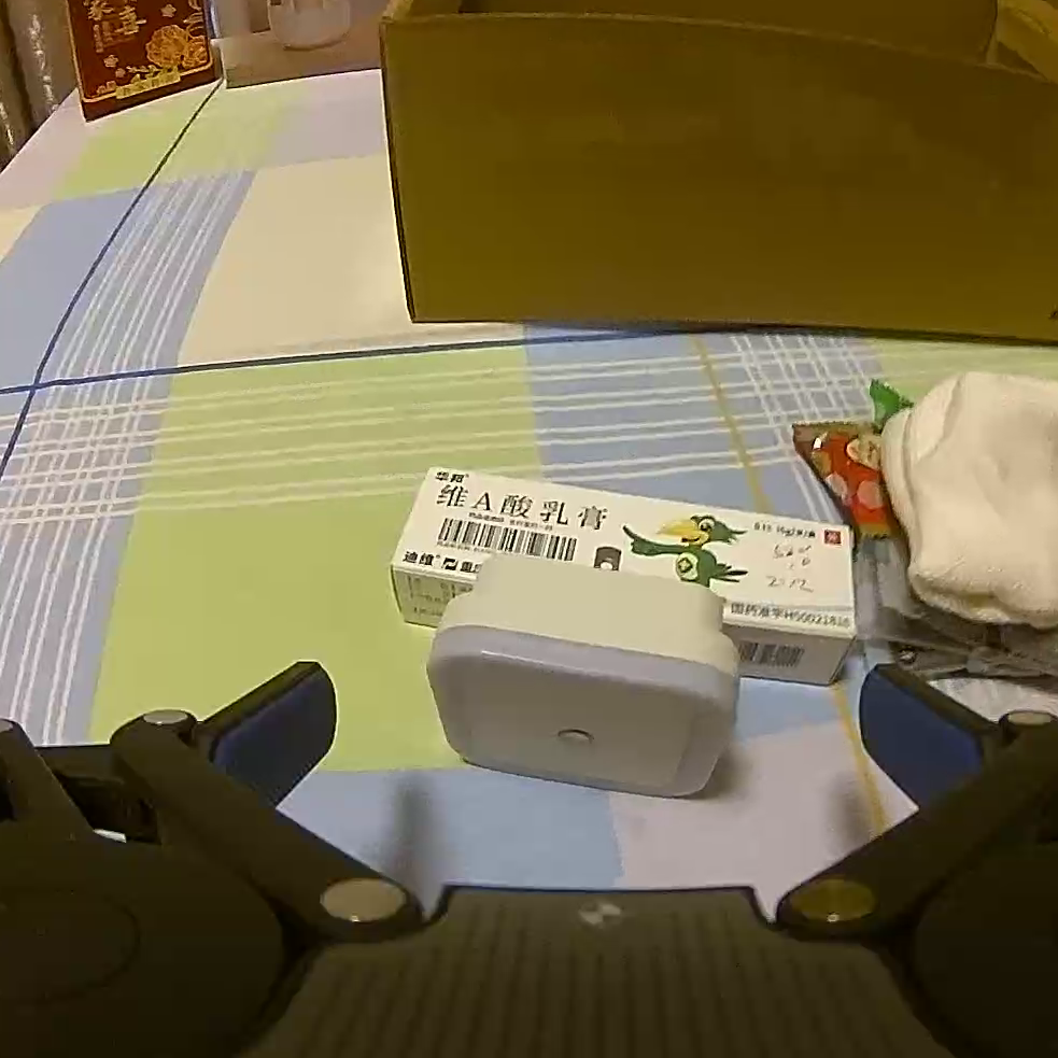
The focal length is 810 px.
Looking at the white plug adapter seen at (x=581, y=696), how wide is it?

6.3 centimetres

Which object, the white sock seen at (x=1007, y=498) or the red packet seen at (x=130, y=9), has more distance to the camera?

the red packet

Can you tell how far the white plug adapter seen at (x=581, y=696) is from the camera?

15.7 centimetres

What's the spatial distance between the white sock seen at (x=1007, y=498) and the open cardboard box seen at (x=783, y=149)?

14.3 centimetres

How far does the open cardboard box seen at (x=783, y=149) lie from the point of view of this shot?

26.1 centimetres

